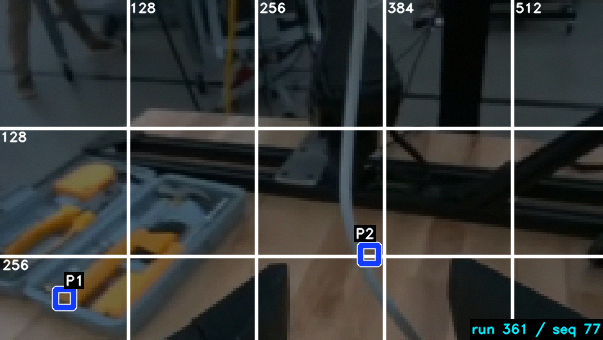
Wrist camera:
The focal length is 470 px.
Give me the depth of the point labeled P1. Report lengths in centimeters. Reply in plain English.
41.0 cm, roughly.
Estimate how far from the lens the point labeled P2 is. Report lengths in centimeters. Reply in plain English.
44.7 cm from the camera.
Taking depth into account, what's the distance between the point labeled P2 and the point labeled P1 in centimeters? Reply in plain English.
Somewhere around 27.8 cm.
